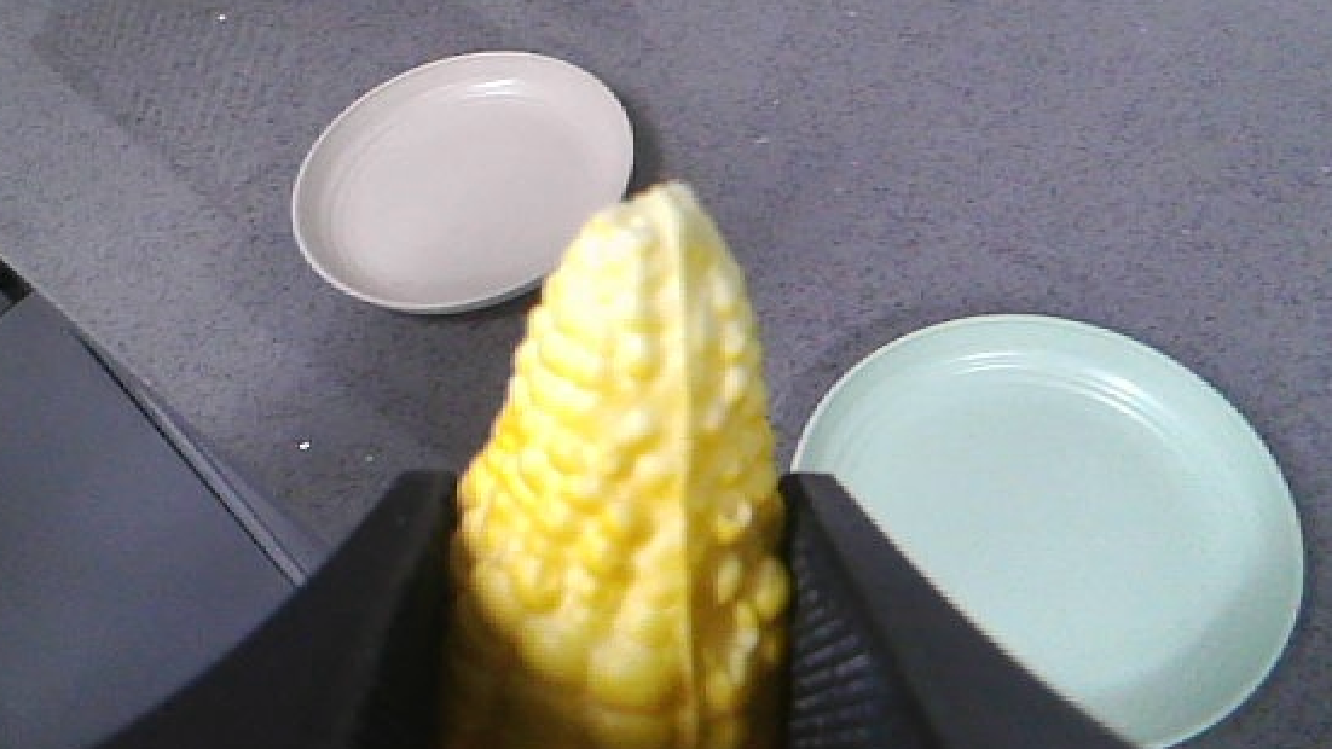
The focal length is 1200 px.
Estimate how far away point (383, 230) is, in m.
0.70
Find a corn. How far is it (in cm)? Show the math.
Position in the image: (617, 639)
Opposite edges: (458, 531), (779, 531)
Size in pixels = 779 - 458 = 321 px
Real size ≈ 2.9 cm
Depth = focal length · real size / size in pixels = 1200 · 2.9 / 321 = 10.8 cm
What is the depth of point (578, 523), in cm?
10.3
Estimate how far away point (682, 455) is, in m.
0.10
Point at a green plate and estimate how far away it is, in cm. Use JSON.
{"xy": [1074, 486], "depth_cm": 52.0}
